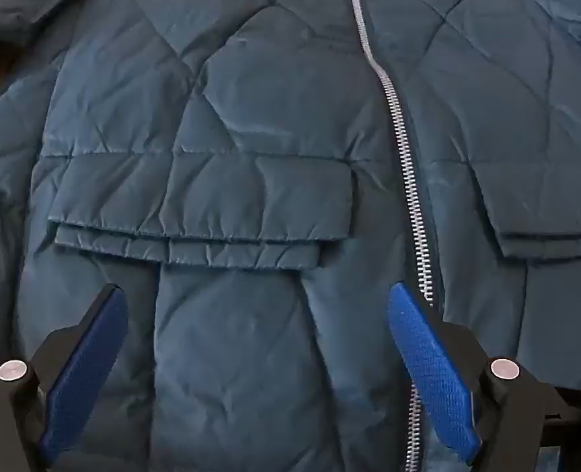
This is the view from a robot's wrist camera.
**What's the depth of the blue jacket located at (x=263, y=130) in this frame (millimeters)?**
206 mm

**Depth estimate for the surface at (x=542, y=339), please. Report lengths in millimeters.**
176 mm

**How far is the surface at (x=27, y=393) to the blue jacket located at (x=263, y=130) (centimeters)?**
17.0 cm

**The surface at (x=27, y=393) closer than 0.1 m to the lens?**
yes

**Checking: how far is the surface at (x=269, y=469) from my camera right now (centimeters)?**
15.7 cm

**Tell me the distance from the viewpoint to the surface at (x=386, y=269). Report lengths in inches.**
7.1 in

